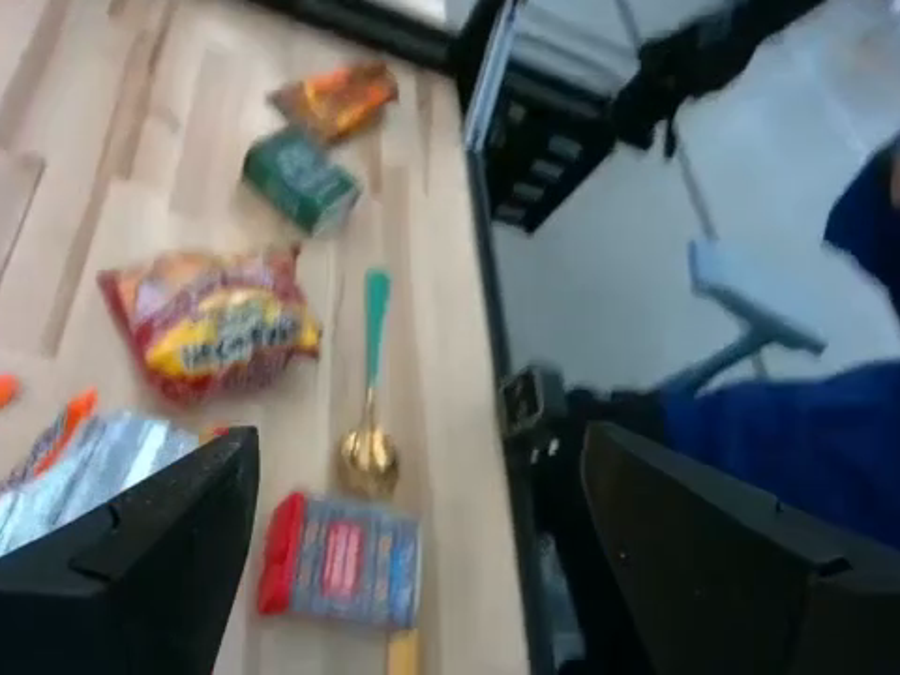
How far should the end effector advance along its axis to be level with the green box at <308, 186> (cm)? 40 centimetres
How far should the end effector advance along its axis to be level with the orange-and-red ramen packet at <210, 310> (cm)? 27 centimetres
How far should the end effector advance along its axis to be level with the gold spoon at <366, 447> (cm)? 26 centimetres
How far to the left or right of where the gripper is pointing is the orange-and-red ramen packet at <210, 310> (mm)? 111 millimetres left
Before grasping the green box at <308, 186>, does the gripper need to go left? yes
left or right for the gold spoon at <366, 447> left
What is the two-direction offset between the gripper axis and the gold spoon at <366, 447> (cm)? 1 centimetre left; 15 centimetres down
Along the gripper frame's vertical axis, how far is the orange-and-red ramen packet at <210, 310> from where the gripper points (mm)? 56 millimetres down
